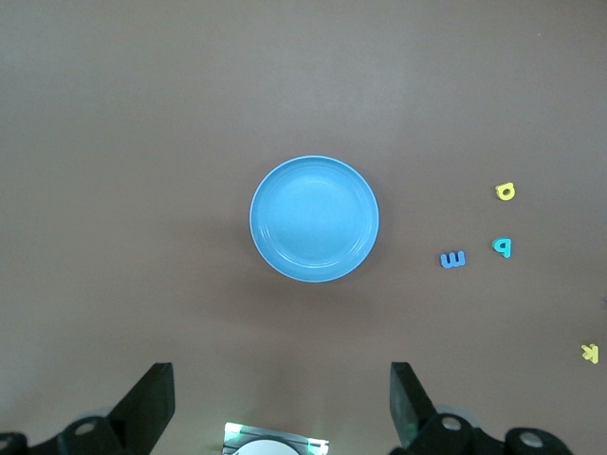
Q: Distance of the point at (240, 263) from the lens? Use a full sentence.
A: Along the camera's viewing axis, the point at (240, 263) is 612 mm out.
Q: What's the z-distance of the point at (490, 313) from the camera? Use a full sentence.
A: Looking through the camera, the point at (490, 313) is about 610 mm away.
Q: which of the point at (106, 112) and the point at (101, 429) does the camera see from farther away
Use a full sentence.
A: Between the point at (101, 429) and the point at (106, 112), the one that lies farther from the camera is the point at (106, 112).
Q: Determine whether the point at (434, 167) is positioned at a distance of less than 1000 mm from the camera. Answer yes or no.
A: Yes.
